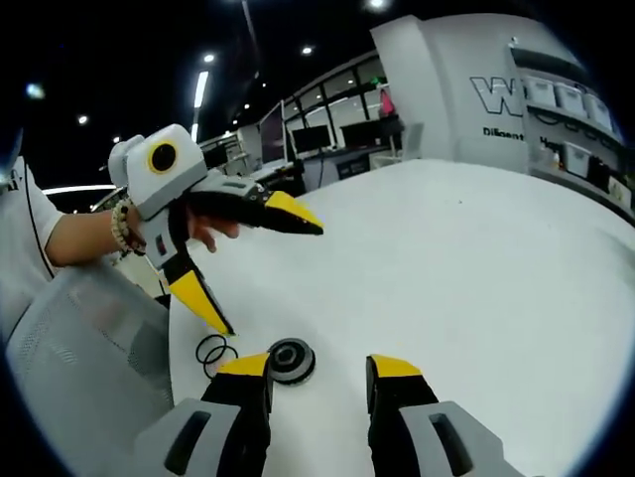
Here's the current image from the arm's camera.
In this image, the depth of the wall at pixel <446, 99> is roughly 138.2 cm.
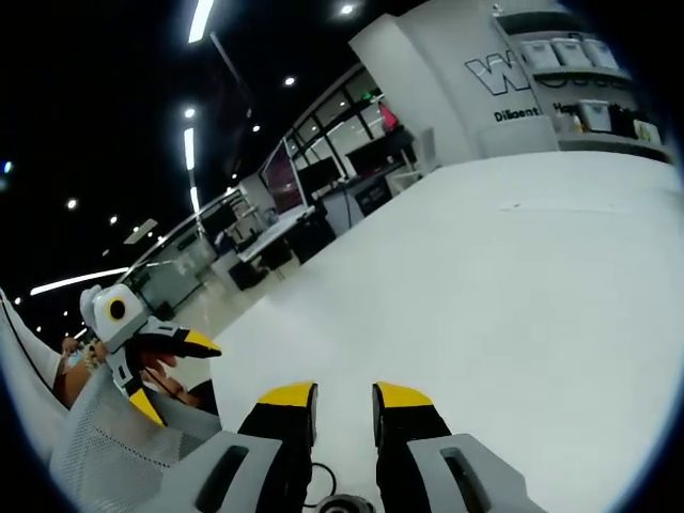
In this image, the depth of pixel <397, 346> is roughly 22.5 cm.
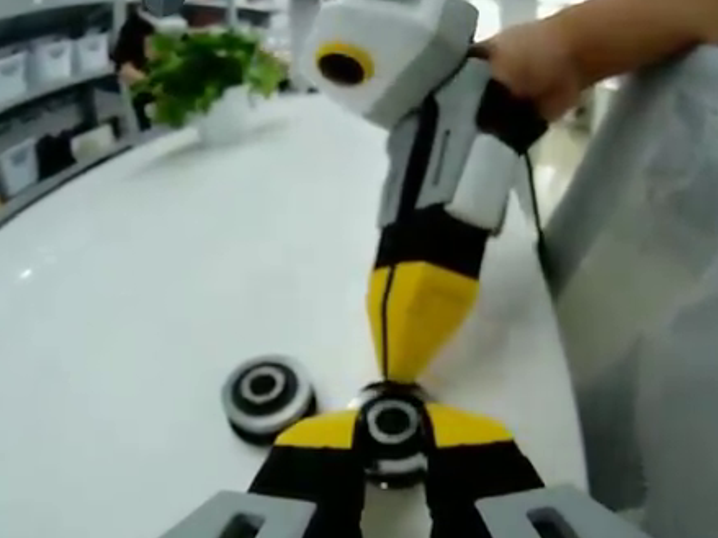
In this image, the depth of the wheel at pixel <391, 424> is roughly 12.4 cm.
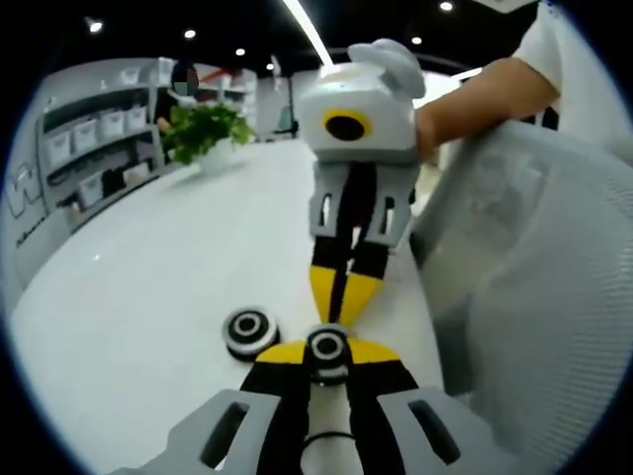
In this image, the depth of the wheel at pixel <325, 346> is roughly 12.4 cm.
